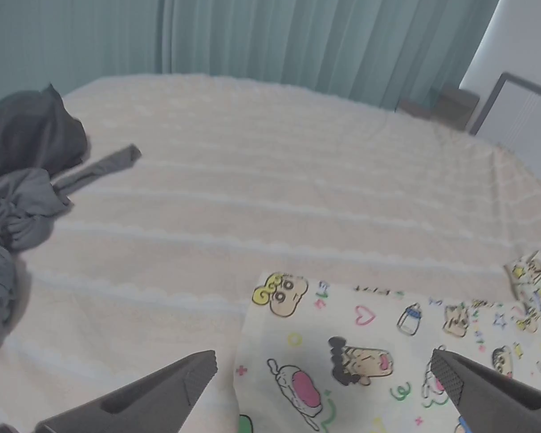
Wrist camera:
Can you tell how far the surface at (255, 430) is from the camera? I need it in centimeters. Answer in a sentence.
The camera is 12.1 centimetres from the surface at (255, 430).
Can you tell how far the surface at (331, 64) is from the camera? I need it in centimeters. Answer in a sentence.
The camera is 112.9 centimetres from the surface at (331, 64).
Can you tell how far the surface at (420, 97) is from the camera? I need it in centimeters. Answer in a sentence.
The camera is 126.6 centimetres from the surface at (420, 97).
Can you tell how far the surface at (384, 45) is from the camera? I need it in centimeters. Answer in a sentence.
The camera is 102.8 centimetres from the surface at (384, 45).
Can you tell how far the surface at (189, 288) is from the camera? I need it in centimeters. Answer in a sentence.
The camera is 21.3 centimetres from the surface at (189, 288).
